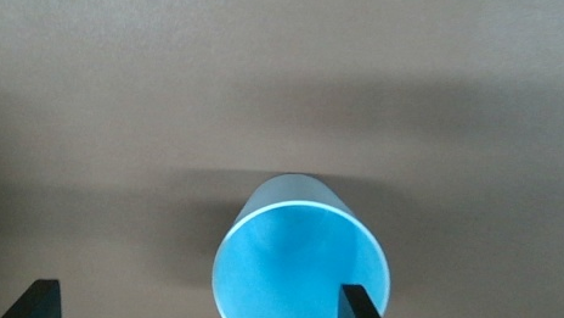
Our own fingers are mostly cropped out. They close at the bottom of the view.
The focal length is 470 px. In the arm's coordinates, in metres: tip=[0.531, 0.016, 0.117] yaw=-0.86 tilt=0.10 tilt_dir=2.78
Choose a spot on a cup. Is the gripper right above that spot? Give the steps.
Cup: pixel (294, 244)
Where the gripper would land: (231, 205)
Error right in the image ≈ 0.039 m
Error up in the image ≈ -0.024 m
Image right, in the arm's axes = (cos(yaw), sin(yaw)) = (cos(-0.86), sin(-0.86)) = (0.652, -0.758)
Image up, in the arm's axes = (-sin(yaw), cos(yaw)) = (0.758, 0.652)
Move = error right * image right + error up * image up = 0.039 * (0.652, -0.758) + (-0.024) * (0.758, 0.652) = (0.007, -0.045) m
New position = tip + move = (0.531, 0.016) + (0.007, -0.045) = (0.538, -0.029) m
Length of the move = sqrt(0.007^2 + (-0.045)^2) = 0.046 m
Lined up (within 0.02 m)? 0.046 >= 0.02, so no
